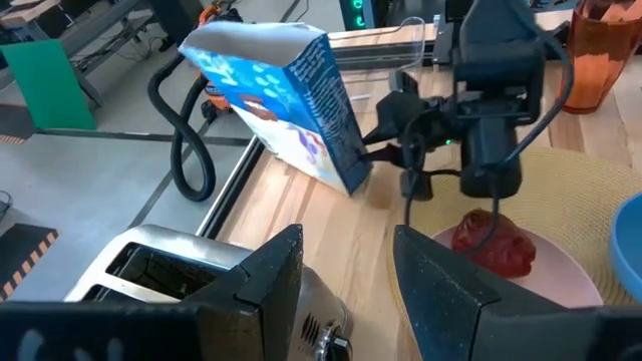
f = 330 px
1. Please say which is farther from the gripper's fingertips: the pink plate at (558, 280) or the blue cereal box at (266, 61).
(A) the blue cereal box
(B) the pink plate
(B) the pink plate
2. Looking at this image, would you say the gripper sits to the right of the red fruit at (505, 256)?
(A) No
(B) Yes
(A) No
3. Would going 4.5 in forward leave the gripper's fingertips short of the red fruit at (505, 256)?
(A) No
(B) Yes
(B) Yes
4. If someone slid the red fruit at (505, 256) over to the blue cereal box at (266, 61), would it travel up or down in the frame?
(A) up
(B) down
(A) up
